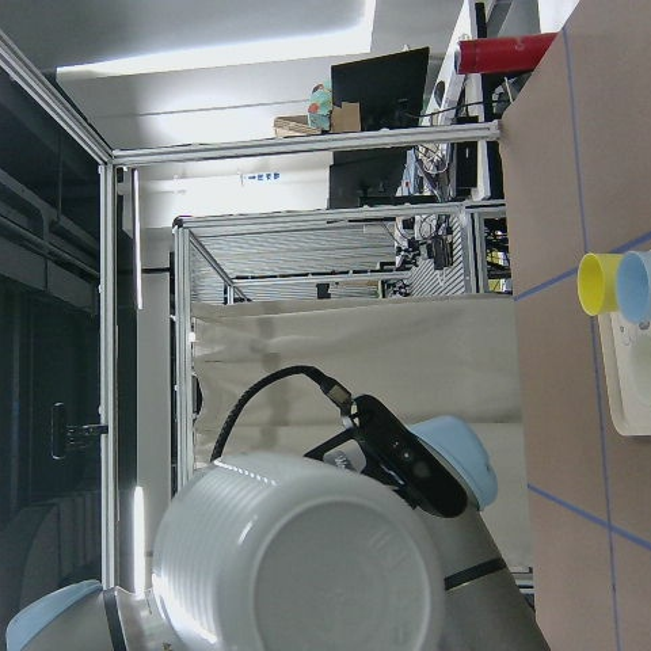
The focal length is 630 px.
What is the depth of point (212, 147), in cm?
147.6
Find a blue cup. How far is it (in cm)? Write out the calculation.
Position in the image: (642, 271)
Edges: (644, 252), (644, 320)
Size in pixels = 320 - 252 = 68 px
Actual size: about 7.0 cm
Distance = focal length * actual size / size in pixels = 630 * 7.0 / 68 = 64.9 cm
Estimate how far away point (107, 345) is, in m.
1.482
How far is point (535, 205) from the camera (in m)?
1.194
